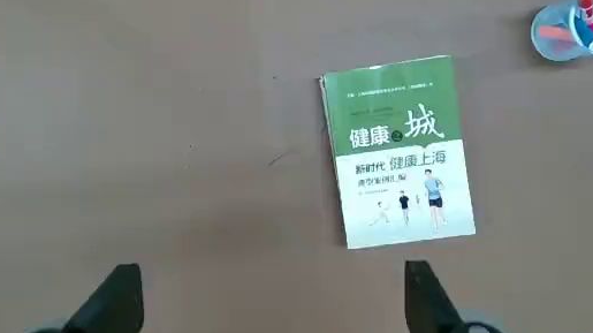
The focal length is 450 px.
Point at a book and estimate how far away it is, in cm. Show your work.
Position in the image: (394, 112)
Endpoints: (385, 66), (409, 241)
Size in the image = sqrt((409 - 385)^2 + (241 - 66)^2) = 177 px
Real size: about 23.9 cm
Distance from the camera = focal length * real size / size in the image = 450 * 23.9 / 177 = 60.8 cm
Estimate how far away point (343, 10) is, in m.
0.639
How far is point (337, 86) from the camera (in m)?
0.598
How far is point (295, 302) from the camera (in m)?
0.640
